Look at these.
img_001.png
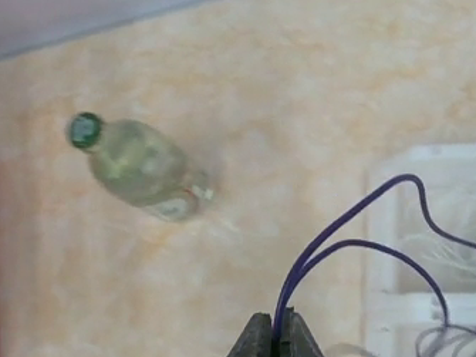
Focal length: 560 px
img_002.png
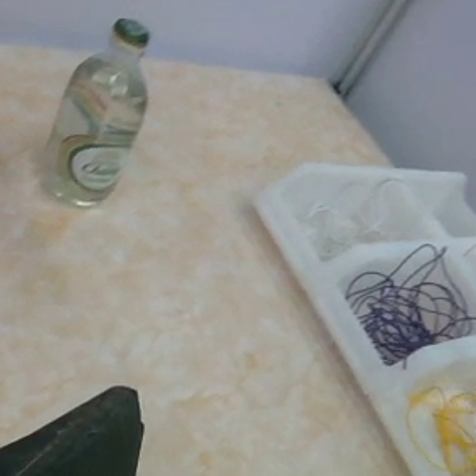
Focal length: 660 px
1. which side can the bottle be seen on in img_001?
left
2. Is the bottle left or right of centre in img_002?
left
